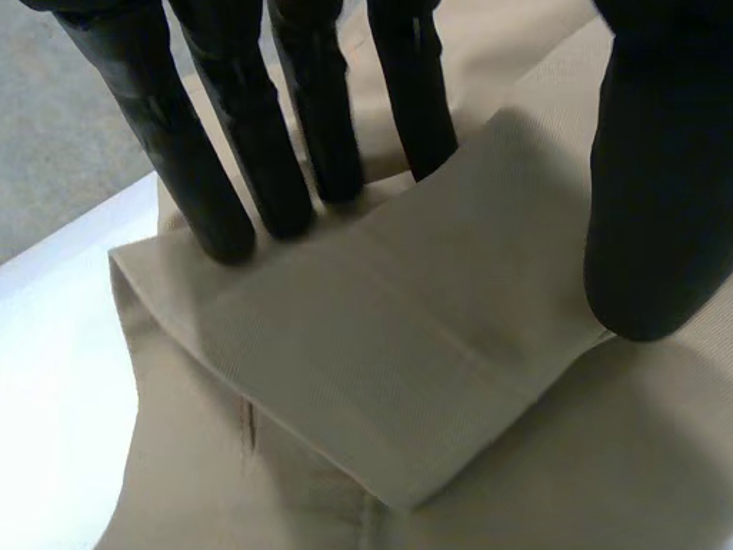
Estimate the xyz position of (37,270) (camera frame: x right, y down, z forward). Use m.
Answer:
(-0.312, -0.004, 0.551)

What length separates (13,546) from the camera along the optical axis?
221 mm

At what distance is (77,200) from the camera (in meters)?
0.66

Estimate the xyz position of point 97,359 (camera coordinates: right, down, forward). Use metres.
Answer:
(-0.150, 0.047, 0.320)

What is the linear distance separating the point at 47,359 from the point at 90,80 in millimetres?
383

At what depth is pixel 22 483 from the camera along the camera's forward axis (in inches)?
10.02

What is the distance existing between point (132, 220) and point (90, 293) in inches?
5.14

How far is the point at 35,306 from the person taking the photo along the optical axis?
457 millimetres

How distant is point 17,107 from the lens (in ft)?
2.01

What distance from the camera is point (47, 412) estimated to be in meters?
0.30

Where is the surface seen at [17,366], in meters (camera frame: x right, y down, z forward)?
(-0.225, 0.059, 0.373)

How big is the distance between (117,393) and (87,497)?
0.210 ft

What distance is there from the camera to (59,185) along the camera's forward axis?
2.135ft

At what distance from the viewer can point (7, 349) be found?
16.04 inches

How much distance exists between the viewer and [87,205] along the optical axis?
2.183 ft
